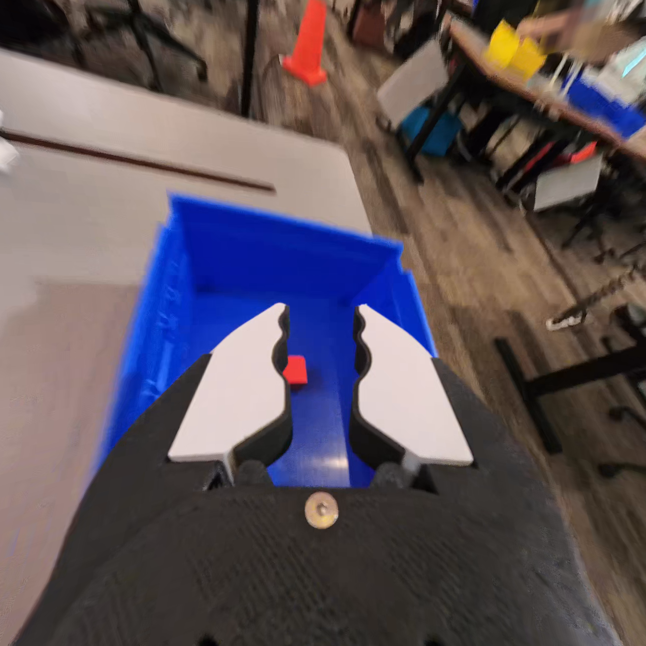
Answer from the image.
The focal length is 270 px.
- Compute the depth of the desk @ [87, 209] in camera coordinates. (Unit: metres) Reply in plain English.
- It's about 0.29 m away.
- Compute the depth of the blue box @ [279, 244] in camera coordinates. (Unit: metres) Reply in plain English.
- It's about 0.26 m away.
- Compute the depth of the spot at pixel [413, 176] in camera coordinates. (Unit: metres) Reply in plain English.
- It's about 2.07 m away.
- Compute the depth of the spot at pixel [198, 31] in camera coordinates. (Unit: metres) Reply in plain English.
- It's about 2.01 m away.
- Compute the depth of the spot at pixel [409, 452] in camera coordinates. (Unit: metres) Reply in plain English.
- It's about 0.06 m away.
